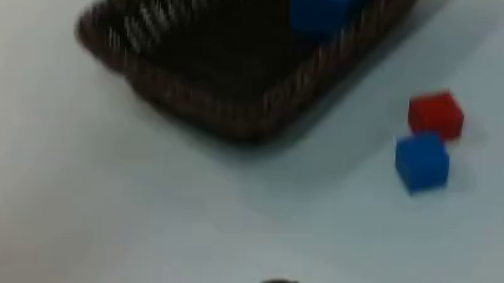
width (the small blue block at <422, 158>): 4 centimetres
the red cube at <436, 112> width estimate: 4 centimetres
